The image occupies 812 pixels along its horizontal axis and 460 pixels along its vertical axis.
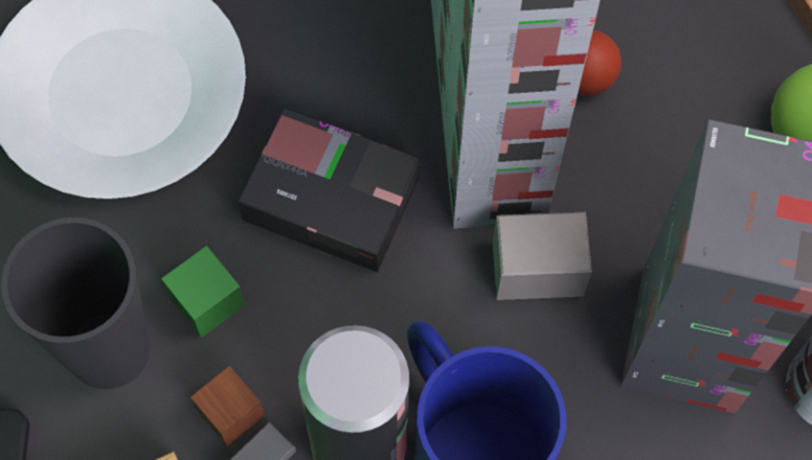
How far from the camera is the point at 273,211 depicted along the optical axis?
865 millimetres

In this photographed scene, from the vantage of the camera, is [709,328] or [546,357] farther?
[546,357]

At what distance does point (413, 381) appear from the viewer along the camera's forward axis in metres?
0.857

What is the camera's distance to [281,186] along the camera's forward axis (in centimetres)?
87.1

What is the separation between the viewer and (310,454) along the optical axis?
840 mm

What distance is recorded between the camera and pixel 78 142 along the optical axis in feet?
2.979

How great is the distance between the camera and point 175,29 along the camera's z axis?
3.061ft

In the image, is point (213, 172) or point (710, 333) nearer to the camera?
point (710, 333)

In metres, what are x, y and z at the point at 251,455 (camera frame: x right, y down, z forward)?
(-0.085, 0.124, 0.828)

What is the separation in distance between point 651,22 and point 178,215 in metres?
0.318

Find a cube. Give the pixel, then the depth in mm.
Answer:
(228, 405), 822 mm

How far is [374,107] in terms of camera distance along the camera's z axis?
0.923 m

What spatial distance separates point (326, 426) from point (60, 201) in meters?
0.270

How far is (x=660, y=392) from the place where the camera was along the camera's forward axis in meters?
0.848

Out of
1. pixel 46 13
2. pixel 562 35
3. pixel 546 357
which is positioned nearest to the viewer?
pixel 562 35

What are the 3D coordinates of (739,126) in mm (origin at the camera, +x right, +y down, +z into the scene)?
(155, -48, 701)

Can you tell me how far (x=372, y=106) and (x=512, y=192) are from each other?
12.2 cm

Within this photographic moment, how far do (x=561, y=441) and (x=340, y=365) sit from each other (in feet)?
0.383

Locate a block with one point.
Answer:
(541, 256)
